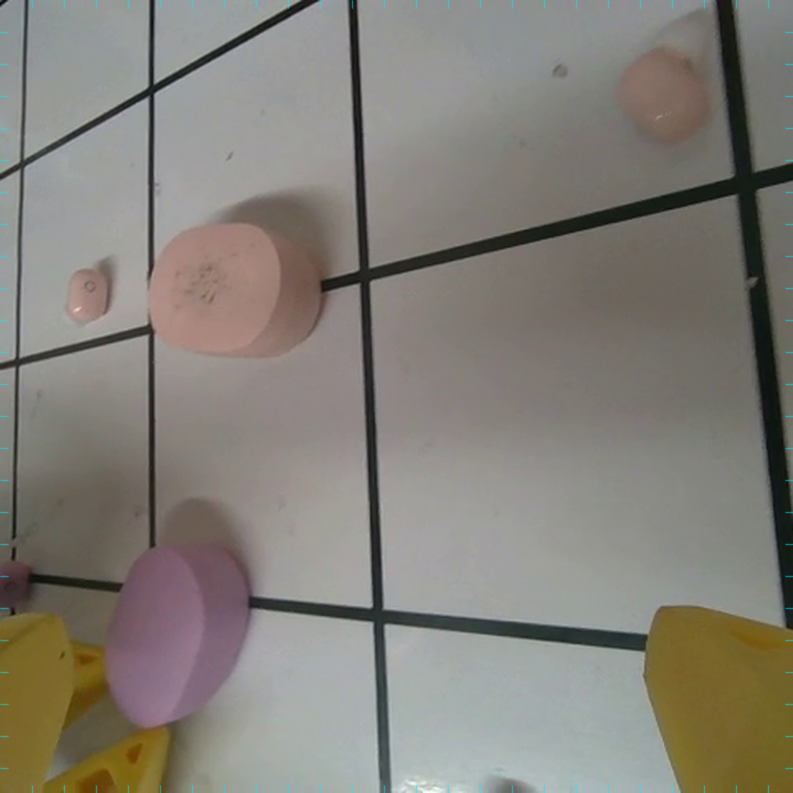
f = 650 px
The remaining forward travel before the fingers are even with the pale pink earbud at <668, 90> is 89mm.
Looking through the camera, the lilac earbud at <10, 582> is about 283mm away.
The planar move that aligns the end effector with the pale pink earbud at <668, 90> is 68mm right and 71mm up.
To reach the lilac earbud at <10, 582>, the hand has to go left.
